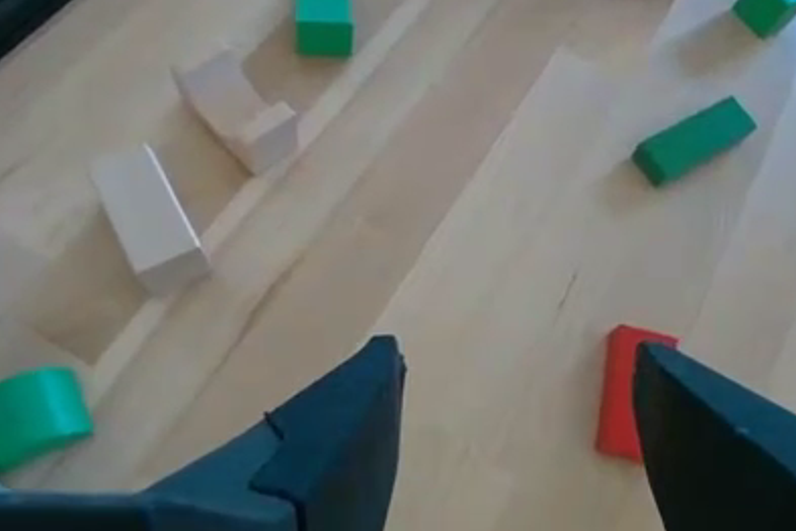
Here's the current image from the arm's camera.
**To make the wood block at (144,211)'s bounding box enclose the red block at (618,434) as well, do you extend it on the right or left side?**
right

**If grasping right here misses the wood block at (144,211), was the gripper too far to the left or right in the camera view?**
right

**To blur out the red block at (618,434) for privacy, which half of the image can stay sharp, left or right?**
left

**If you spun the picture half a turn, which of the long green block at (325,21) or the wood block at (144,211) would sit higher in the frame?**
the wood block

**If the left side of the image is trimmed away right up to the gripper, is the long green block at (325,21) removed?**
yes

